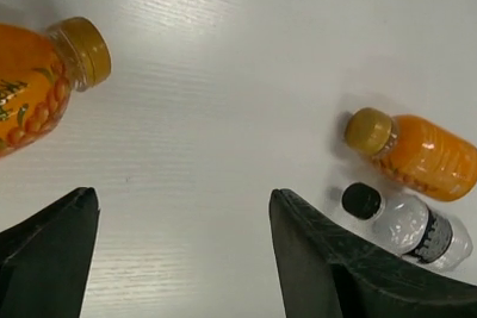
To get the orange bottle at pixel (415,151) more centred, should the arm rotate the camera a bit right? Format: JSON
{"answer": "yes"}
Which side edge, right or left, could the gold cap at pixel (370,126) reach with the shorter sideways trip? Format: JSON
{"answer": "right"}
